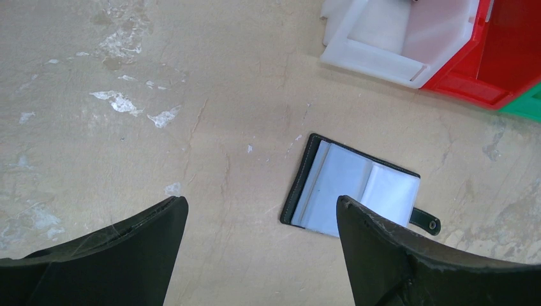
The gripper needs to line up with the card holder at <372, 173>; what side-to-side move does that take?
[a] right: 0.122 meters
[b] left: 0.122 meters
a
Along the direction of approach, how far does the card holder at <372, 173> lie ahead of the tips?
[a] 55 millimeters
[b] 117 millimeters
b
